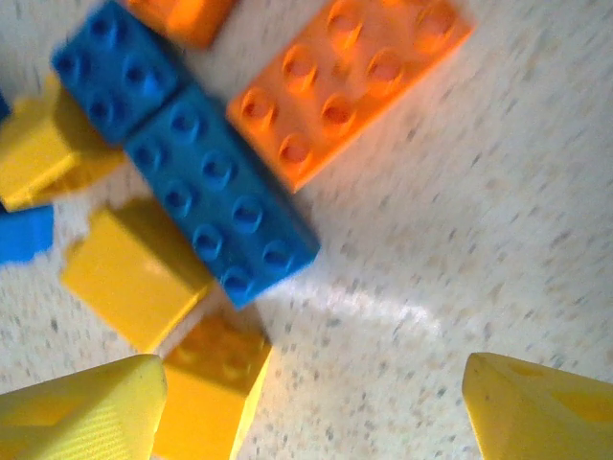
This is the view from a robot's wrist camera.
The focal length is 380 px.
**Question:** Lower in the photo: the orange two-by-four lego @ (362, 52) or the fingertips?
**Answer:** The fingertips.

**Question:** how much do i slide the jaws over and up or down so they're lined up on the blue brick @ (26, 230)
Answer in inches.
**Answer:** 4.2 in left; 0.5 in up.

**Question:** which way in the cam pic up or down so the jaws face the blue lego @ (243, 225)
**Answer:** Up.

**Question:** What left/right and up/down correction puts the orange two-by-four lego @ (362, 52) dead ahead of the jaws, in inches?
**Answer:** 0.5 in right; 2.8 in up.

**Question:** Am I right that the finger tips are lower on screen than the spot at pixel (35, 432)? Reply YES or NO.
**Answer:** NO.

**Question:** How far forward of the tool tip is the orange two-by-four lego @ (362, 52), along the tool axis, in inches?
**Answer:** Around 1.6 in.

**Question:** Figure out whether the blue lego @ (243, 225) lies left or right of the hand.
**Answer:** Left.

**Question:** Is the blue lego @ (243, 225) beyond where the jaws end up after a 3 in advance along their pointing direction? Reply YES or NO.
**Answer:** NO.

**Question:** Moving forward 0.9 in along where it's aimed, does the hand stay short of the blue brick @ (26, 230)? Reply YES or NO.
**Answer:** YES.

